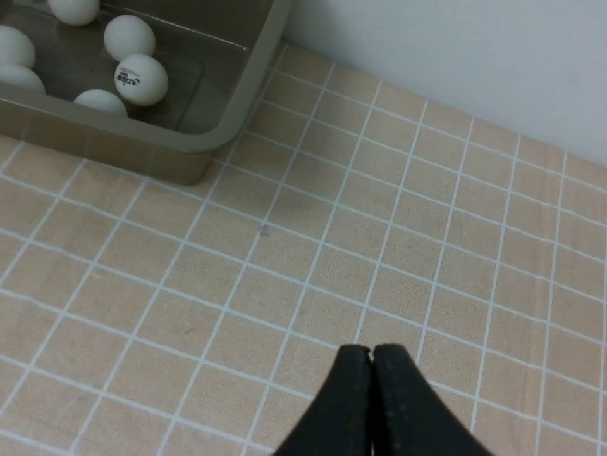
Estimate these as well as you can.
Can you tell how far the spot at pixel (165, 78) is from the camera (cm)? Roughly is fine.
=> 47
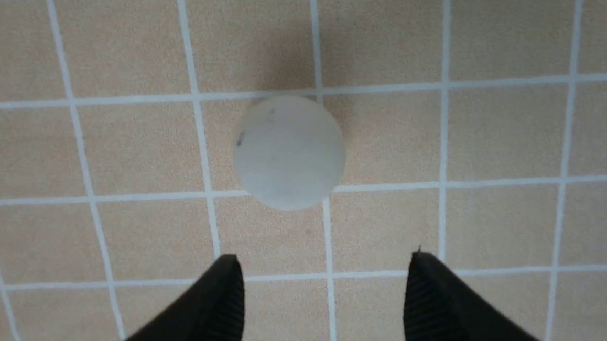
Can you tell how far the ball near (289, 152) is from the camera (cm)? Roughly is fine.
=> 16
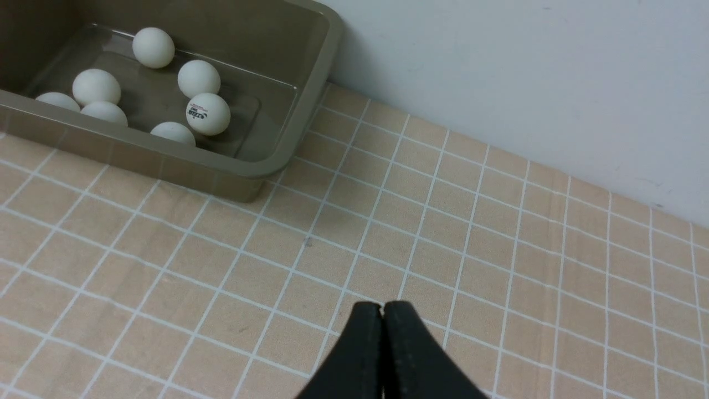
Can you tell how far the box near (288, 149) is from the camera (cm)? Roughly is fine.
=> 39
